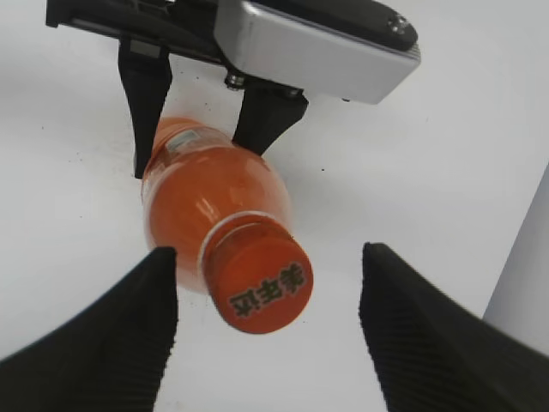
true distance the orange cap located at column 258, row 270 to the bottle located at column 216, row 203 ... 4.3 centimetres
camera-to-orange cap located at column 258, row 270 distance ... 11.5 centimetres
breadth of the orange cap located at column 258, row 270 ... 2.8 centimetres
